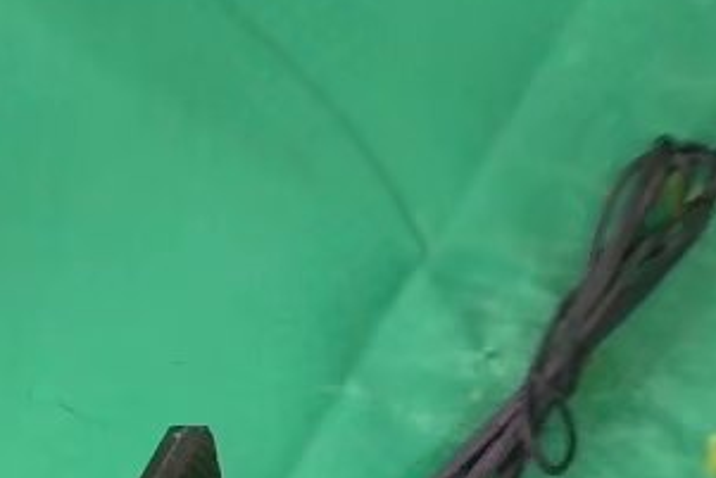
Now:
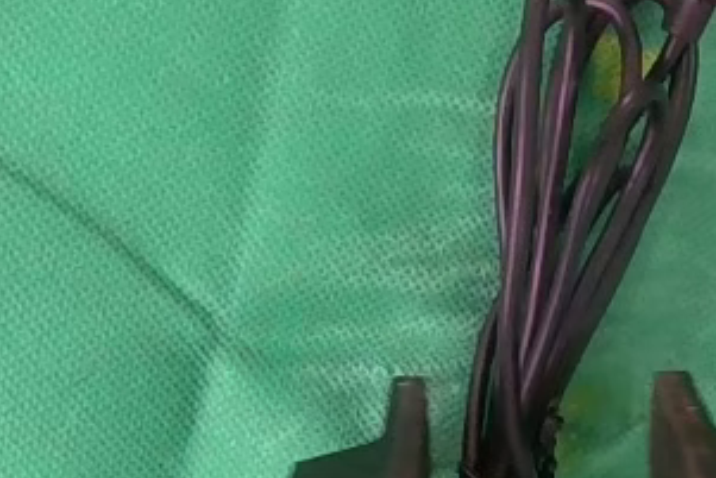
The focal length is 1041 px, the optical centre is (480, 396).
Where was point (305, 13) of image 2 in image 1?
[529, 109]
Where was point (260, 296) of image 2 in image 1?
[454, 246]
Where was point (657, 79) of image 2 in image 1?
[694, 206]
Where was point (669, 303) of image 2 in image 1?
[661, 324]
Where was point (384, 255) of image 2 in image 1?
[523, 246]
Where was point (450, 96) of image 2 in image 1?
[585, 179]
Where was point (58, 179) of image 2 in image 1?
[376, 150]
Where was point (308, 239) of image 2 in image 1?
[488, 224]
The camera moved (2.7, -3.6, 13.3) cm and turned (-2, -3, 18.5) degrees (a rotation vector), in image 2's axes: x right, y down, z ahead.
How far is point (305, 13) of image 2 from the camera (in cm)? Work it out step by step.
Match in image 1: (529, 109)
Lens distortion: small
With the camera's turn undone = (529, 109) rotated by (2, 3, -18.5) degrees = (483, 60)
Disparity in x = 483 - 305 = 178 px
Pixels from centre = 483 - 480 = 3 px
Depth = (focal length * move right - pixels from centre * move ahead) / disparity = (1041 * 2.7 - 3 * 13.3) / 178 = (2810.7 - 39.9) / 178 = 2770.8 / 178 = 15.6 cm
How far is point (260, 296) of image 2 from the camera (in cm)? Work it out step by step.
Match in image 1: (454, 246)
Lens distortion: small
With the camera's turn undone = (454, 246) rotated by (2, 3, -18.5) degrees = (455, 217)
Disparity in x = 455 - 260 = 195 px
Pixels from centre = 455 - 480 = -25 px
Depth = (focal length * move right - pixels from centre * move ahead) / disparity = (1041 * 2.7 - (-25) * 13.3) / 195 = (2810.7 - (-332.5)) / 195 = 3143.2 / 195 = 16.1 cm
